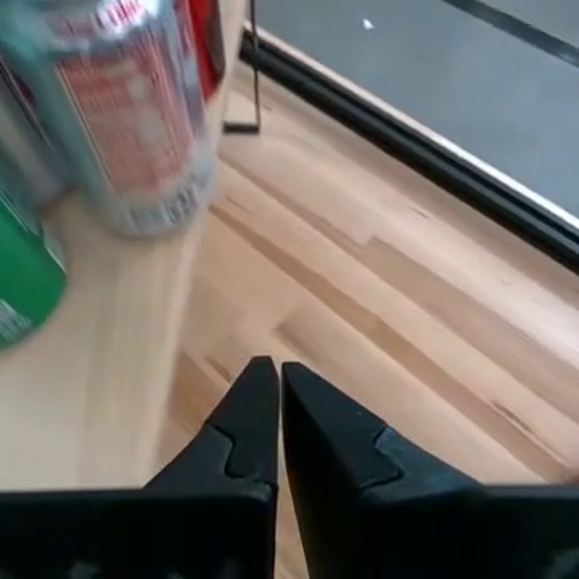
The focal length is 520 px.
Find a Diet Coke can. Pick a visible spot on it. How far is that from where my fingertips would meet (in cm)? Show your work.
Where the fingertips would meet: pixel (291, 378), depth ≈ 10.9 cm
Diet Coke can: pixel (98, 53), depth ≈ 15.1 cm
Forward = object depth - fingertip depth = 15.1 - 10.9 = 4.2 cm
Right of the fingertips ≈ -5.2 cm
Down from the fingertips ≈ -8.7 cm
Total distance = sqrt(forward^2 + right^2 + down^2) = sqrt(4.2^2 + (-5.2)^2 + (-8.7)^2) = 11.0 cm
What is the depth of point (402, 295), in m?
0.384
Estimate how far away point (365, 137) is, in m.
0.446
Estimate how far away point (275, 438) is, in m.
0.070
